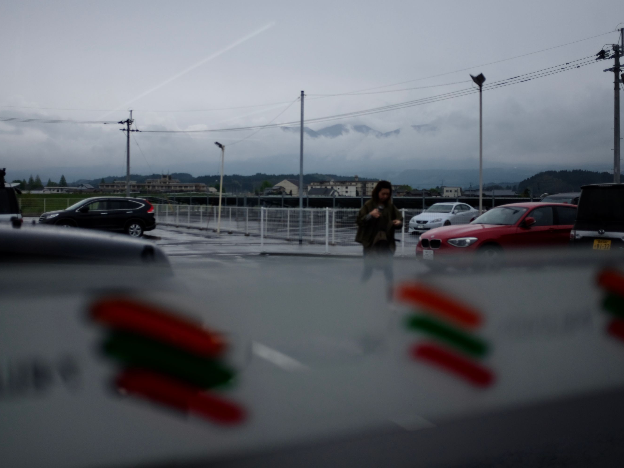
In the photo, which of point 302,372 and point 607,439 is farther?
point 607,439

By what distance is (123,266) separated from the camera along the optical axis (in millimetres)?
2475

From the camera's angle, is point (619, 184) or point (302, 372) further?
point (619, 184)

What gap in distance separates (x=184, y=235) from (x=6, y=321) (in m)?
24.7

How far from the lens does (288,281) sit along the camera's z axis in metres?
2.75

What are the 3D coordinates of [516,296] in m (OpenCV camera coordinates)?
(1.23, 0.37, 3.41)

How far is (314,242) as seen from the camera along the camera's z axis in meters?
20.8

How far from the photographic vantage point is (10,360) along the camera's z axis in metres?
2.10

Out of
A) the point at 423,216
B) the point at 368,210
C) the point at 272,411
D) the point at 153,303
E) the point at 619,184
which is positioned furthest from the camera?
the point at 423,216

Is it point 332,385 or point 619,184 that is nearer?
point 332,385

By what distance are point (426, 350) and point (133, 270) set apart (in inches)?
61.8

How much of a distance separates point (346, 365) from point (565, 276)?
184cm

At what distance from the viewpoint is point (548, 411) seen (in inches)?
150

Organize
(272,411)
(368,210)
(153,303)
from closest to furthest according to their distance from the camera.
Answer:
(153,303)
(272,411)
(368,210)

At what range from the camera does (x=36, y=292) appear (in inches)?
85.4

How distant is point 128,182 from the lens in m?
49.6

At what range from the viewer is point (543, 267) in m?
3.68

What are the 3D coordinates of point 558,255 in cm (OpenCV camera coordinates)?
(170, 15, 391)

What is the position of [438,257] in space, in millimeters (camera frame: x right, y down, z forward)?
(844, 153, 3779)

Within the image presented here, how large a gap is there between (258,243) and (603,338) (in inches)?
735

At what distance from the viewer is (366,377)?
2.92 m

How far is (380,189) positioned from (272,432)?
4608 millimetres

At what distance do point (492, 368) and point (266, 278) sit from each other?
4.86ft
